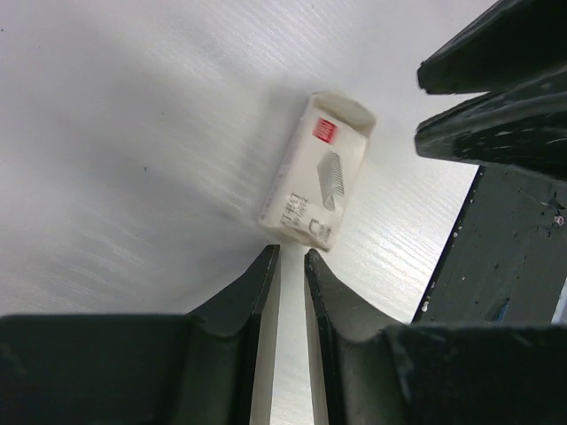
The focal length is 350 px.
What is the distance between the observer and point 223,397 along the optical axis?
0.176ft

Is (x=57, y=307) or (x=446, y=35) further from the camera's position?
(x=446, y=35)

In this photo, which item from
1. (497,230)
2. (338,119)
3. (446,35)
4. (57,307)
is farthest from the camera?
(497,230)

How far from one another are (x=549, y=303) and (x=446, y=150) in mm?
214

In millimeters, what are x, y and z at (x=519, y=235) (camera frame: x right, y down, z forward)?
(152, 15, 225)

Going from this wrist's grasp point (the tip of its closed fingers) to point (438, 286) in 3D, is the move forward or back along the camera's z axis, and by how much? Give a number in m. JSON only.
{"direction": "forward", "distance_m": 0.049}

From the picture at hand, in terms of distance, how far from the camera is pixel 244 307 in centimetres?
8.3

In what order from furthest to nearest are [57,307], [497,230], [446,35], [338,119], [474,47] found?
[497,230] → [446,35] → [338,119] → [57,307] → [474,47]

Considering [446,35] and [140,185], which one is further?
[446,35]

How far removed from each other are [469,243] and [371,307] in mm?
152

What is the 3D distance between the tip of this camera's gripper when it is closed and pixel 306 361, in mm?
54

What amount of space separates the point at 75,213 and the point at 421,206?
164 millimetres

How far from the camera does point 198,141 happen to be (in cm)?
13.7

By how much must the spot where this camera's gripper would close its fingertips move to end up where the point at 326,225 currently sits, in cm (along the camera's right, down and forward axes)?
(1.5, -1.4, -0.7)

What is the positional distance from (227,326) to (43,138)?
9.5cm

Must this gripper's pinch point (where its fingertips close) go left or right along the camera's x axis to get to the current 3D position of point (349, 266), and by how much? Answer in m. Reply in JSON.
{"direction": "right", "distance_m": 0.029}

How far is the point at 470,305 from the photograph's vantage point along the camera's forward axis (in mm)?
209

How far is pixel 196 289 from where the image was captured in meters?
0.14

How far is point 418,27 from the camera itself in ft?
0.60

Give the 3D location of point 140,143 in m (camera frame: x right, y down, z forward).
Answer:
(-0.055, -0.026, 0.127)

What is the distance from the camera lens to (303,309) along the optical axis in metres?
0.16

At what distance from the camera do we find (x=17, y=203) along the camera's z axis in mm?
112

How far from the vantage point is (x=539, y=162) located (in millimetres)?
92

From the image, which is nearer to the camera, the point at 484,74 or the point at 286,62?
the point at 484,74

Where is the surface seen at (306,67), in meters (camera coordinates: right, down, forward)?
(0.009, -0.066, 0.156)

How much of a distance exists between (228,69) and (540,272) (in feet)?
0.79

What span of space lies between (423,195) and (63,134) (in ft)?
0.56
